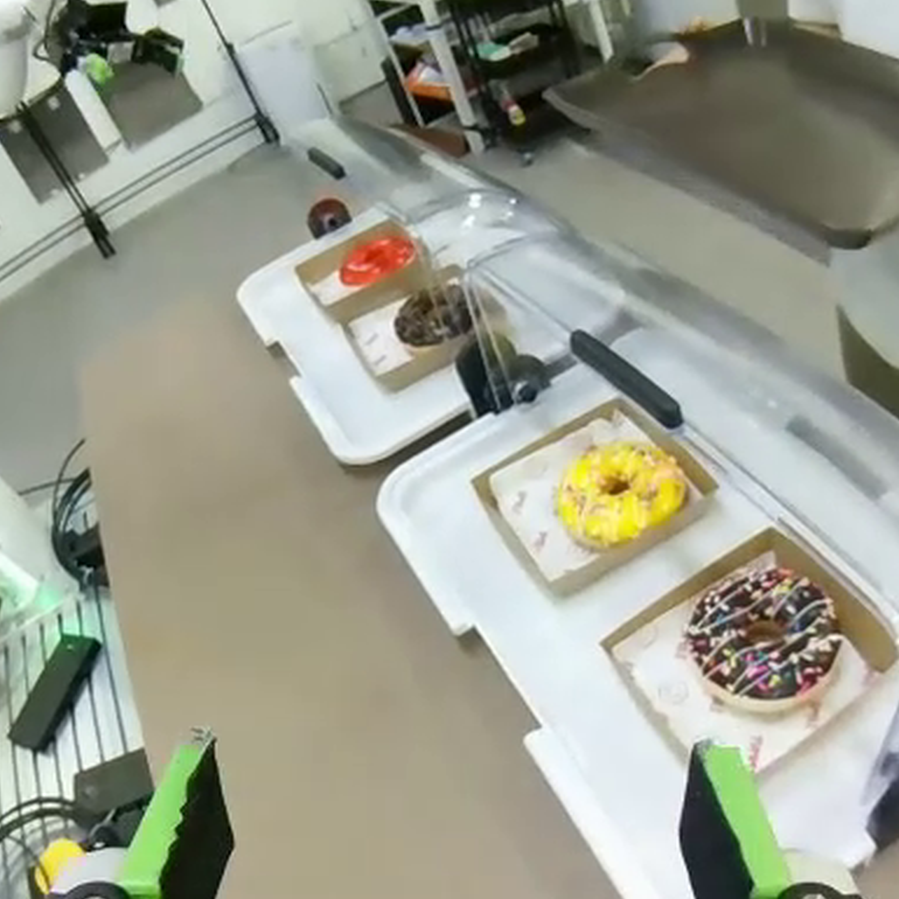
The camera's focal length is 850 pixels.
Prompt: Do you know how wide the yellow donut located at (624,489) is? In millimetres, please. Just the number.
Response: 94

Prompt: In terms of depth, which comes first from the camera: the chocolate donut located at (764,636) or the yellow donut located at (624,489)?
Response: chocolate donut

